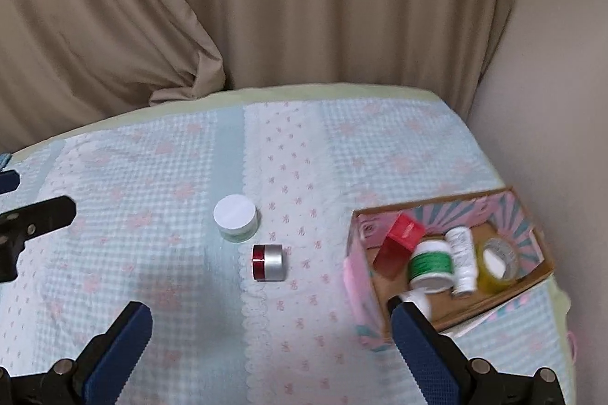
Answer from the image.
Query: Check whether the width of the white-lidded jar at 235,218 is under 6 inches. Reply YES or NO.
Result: YES
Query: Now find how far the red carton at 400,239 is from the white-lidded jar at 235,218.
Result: 9.7 inches
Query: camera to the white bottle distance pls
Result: 13.7 inches
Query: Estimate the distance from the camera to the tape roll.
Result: 13.9 inches
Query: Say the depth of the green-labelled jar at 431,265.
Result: 13.1 inches
